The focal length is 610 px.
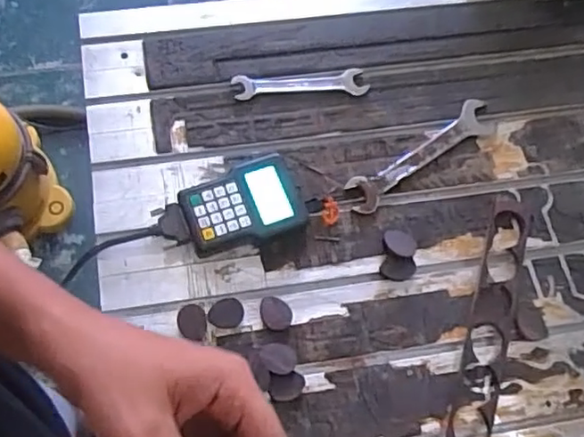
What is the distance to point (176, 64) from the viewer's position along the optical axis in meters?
0.848

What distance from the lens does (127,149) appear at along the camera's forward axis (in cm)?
80.6

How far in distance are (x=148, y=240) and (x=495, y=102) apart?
1.743 feet

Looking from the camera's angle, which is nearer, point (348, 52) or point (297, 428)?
point (297, 428)

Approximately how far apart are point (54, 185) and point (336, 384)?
3.474 feet

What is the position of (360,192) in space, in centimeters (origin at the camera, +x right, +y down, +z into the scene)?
(9.0, -3.4, 81.2)

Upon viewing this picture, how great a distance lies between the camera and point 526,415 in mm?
748

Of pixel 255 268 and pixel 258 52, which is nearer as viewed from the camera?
pixel 255 268

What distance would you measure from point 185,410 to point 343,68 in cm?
68.3

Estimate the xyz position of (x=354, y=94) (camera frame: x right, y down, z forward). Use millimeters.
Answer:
(88, -176, 868)

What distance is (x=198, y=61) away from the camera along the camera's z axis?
854 mm

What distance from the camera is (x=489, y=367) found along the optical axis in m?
0.759

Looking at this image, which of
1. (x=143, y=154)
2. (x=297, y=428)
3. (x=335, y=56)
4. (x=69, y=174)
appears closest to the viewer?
(x=297, y=428)

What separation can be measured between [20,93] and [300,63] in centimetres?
107.3

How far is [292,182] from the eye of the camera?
78.1cm

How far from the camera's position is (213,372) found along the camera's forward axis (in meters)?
0.287

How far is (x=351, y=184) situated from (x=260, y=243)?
0.482 feet

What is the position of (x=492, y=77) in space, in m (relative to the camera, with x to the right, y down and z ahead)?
(0.294, -0.208, 0.915)

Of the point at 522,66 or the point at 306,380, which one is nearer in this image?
the point at 306,380

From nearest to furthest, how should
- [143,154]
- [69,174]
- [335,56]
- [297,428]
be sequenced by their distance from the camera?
[297,428] < [143,154] < [335,56] < [69,174]

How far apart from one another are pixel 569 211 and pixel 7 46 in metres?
1.530

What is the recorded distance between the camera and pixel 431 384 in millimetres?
745

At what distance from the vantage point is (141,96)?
83.1 centimetres
